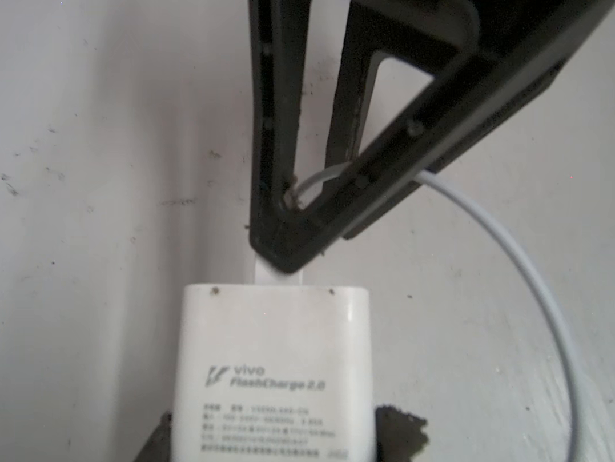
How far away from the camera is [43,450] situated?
163 millimetres

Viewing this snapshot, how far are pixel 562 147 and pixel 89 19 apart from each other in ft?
1.071

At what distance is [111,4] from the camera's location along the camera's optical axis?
28.6 cm

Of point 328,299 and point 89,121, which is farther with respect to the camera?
point 89,121

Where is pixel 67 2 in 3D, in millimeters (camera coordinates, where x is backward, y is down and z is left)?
(-292, -175, 197)

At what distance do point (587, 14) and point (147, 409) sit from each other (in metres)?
0.187

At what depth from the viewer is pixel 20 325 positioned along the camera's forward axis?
186 millimetres

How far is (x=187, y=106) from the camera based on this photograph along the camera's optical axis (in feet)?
0.779

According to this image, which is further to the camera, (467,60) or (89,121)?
(89,121)

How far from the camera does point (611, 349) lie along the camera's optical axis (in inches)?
6.60

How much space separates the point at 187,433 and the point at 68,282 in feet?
0.512

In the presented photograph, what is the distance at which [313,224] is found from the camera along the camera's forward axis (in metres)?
0.092

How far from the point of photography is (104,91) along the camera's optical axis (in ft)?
0.814

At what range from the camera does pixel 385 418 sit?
9.6 centimetres

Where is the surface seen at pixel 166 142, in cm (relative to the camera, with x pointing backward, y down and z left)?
(-22.7, -5.1, 8.7)

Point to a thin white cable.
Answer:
(554, 333)

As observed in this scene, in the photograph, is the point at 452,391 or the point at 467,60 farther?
the point at 452,391

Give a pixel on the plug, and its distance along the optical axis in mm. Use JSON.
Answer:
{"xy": [269, 351], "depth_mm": 84}

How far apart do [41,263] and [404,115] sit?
0.211 m
